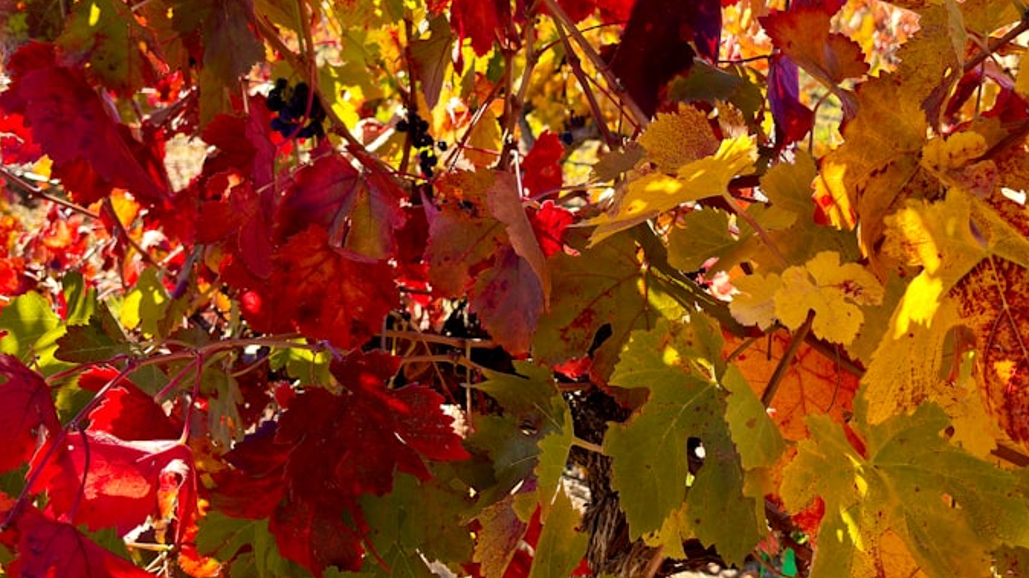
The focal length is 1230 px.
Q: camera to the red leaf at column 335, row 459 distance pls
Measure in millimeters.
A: 759 millimeters, roughly.
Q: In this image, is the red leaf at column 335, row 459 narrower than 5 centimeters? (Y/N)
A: N.
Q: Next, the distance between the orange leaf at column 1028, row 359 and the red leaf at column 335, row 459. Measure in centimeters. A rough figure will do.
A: That's roughly 42 centimeters.
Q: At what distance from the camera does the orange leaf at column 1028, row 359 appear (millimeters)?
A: 550 millimeters or so.
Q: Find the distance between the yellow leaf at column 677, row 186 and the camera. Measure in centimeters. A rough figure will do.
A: Around 61 centimeters.
